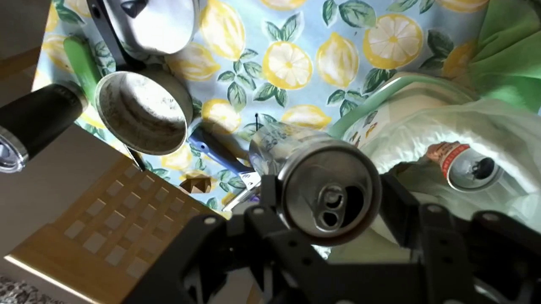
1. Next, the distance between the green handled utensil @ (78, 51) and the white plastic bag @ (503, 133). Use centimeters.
59cm.
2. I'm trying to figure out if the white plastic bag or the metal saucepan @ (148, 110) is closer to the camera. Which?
The white plastic bag.
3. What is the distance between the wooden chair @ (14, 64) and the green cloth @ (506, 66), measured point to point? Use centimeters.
148cm.
